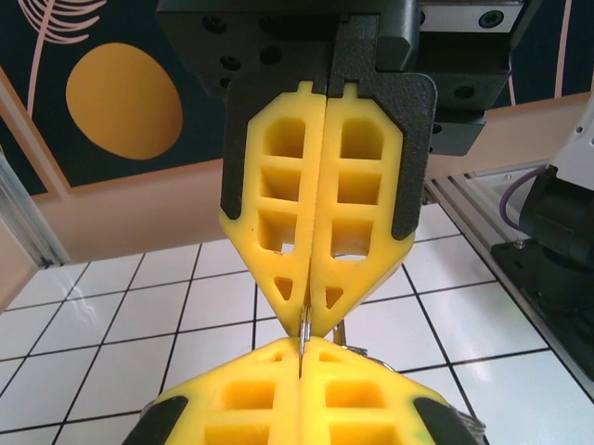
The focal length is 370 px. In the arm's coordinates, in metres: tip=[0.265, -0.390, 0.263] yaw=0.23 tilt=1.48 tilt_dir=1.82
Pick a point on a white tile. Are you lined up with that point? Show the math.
White tile: at (529, 400)
Spot straight below the gripper: (300, 358)
Offset right in the picture: about 0.159 m
Offset up in the picture: about 0.130 m, ignoring height (the point only appears below the landing spot because of the viewpoint)
Picture right, in the arm's axes = (cos(yaw), sin(yaw)) = (cos(0.23), sin(0.23)) = (0.974, 0.228)
Picture up, in the arm's axes = (-sin(yaw), cos(yaw)) = (-0.228, 0.974)
Move = offset right * picture right + offset up * picture up = 0.159 * (0.974, 0.228) + 0.130 * (-0.228, 0.974) = (0.125, 0.163) m
Target = tip + move = (0.265, -0.390) + (0.125, 0.163) = (0.390, -0.227) m
Length of the move = sqrt(0.125^2 + 0.163^2) = 0.205 m
Lined up (within 0.02 m)? 0.205 >= 0.02, so no
